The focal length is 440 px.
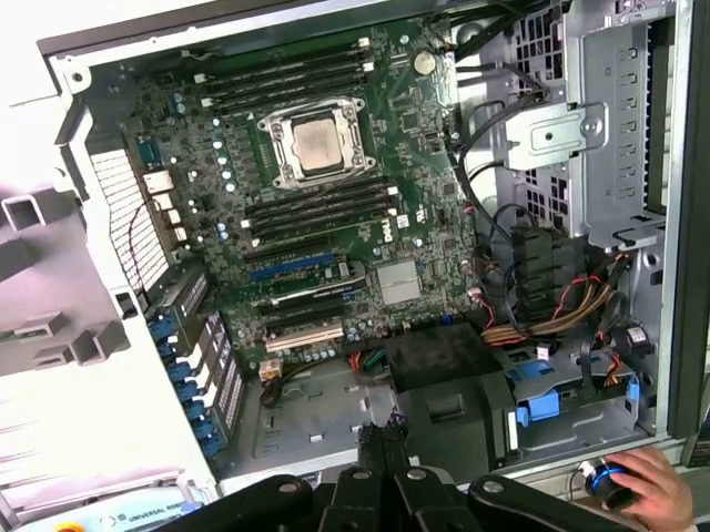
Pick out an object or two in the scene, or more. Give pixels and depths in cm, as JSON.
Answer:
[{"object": "case", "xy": [679, 334], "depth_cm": 36.8}, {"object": "socket", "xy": [313, 137], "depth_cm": 41.7}, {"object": "motherboard", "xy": [334, 222], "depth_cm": 45.3}]

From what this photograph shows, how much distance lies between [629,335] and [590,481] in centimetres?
27.3

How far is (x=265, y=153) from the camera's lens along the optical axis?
1.393 feet

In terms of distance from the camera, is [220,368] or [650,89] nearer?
[650,89]

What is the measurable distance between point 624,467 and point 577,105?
441 mm

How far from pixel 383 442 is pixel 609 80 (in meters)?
0.36

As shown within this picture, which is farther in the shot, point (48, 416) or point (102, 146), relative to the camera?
point (48, 416)

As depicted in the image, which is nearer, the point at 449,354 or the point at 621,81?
the point at 621,81

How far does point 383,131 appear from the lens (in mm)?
429

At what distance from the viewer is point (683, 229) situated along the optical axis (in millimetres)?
331

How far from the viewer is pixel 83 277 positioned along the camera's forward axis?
462 mm

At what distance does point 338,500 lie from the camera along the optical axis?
99 mm

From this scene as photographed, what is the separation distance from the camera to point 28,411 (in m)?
0.51

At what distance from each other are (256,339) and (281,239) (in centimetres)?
11.9

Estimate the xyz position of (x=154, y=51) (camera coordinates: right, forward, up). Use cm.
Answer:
(-11.7, 25.7, 13.0)

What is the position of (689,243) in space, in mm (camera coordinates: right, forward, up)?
(260, 336, 22)

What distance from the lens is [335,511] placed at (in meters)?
0.09

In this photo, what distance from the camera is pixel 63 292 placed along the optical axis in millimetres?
465
